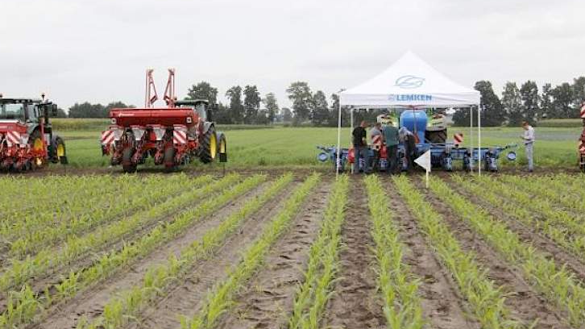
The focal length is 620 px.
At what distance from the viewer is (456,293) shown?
5.06 m

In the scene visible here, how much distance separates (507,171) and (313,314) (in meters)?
13.6

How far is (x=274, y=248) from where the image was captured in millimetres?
6892

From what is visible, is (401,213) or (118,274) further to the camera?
(401,213)

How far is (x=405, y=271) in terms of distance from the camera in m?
5.66

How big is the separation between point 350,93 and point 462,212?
21.9 ft

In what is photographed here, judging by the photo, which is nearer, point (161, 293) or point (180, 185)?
point (161, 293)

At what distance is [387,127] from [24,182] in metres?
8.57

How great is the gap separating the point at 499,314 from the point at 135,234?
16.1 ft

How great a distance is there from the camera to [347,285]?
211 inches

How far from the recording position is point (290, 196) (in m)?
11.3

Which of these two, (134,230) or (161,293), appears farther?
(134,230)

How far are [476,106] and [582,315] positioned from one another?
39.4 ft

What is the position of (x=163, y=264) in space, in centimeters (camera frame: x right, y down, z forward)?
(-129, 100, 617)

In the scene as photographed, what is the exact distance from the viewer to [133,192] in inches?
476

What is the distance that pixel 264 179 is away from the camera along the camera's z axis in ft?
49.5

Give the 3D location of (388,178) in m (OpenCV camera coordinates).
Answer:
(2.34, 0.34, 14.90)

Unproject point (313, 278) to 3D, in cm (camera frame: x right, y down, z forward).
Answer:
(18, 97, 521)

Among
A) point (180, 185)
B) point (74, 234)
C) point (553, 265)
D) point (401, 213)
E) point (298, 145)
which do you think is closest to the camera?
point (553, 265)

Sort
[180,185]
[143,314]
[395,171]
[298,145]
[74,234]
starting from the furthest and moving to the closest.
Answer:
[298,145]
[395,171]
[180,185]
[74,234]
[143,314]

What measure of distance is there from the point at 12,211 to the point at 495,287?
24.7ft

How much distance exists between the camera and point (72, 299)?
498 centimetres

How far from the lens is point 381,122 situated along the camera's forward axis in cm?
1649
